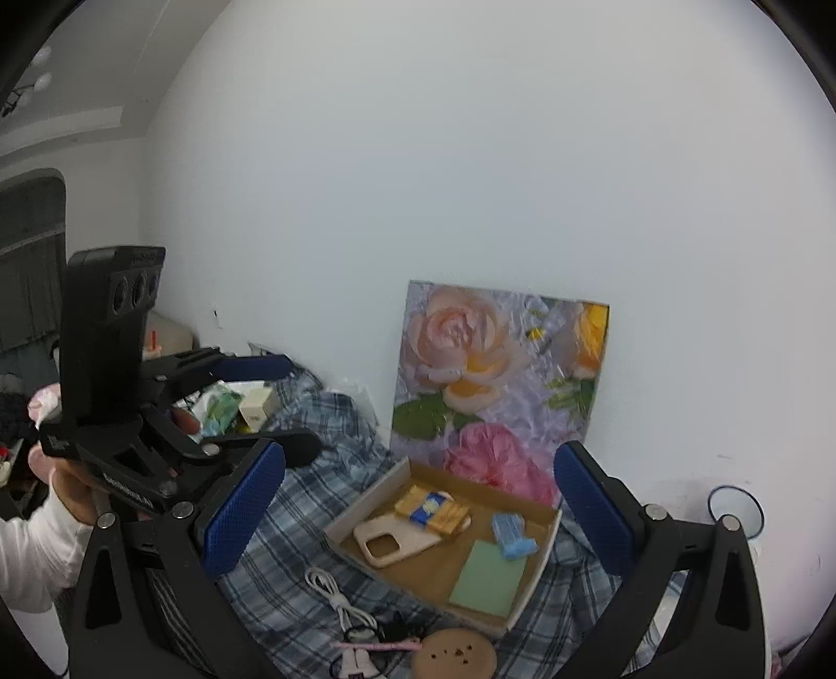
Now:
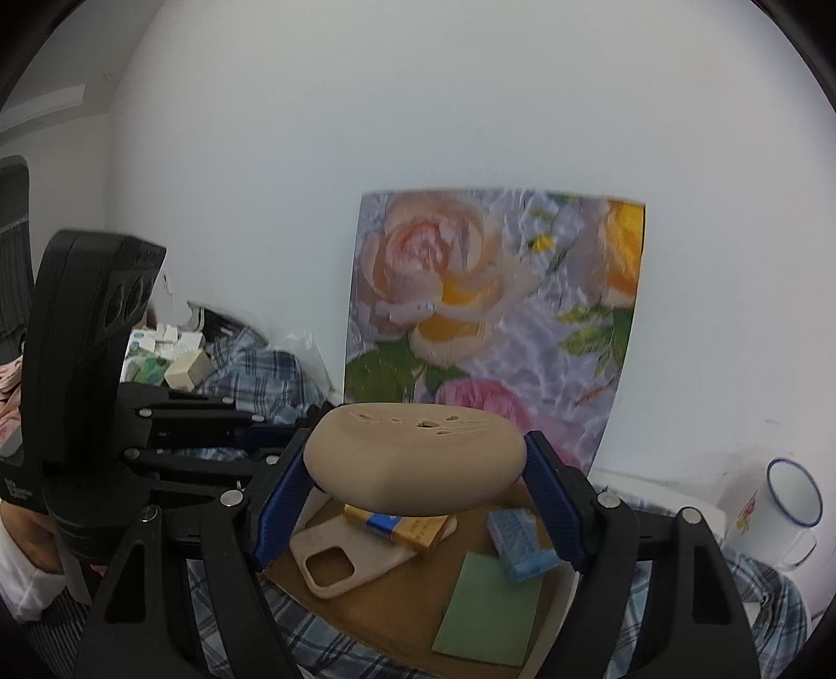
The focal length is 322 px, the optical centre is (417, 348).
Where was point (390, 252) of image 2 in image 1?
[430, 330]
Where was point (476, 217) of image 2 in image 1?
[492, 311]
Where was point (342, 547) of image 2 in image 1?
[392, 533]
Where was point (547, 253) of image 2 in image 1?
[538, 340]
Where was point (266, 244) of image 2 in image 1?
[326, 305]
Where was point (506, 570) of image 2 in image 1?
[500, 552]
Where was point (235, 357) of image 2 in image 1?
[301, 396]
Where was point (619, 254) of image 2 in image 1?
[587, 342]
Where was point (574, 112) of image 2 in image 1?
[567, 229]
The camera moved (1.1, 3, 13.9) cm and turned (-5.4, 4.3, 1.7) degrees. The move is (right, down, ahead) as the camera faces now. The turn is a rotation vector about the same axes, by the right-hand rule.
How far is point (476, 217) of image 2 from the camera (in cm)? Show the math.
Same point in image 1: (492, 311)
Lens distortion: too large to triangulate
Depth ~ 27.2 cm
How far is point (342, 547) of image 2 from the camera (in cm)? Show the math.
Same point in image 1: (392, 533)
Lens distortion: too large to triangulate
Depth ~ 22.9 cm
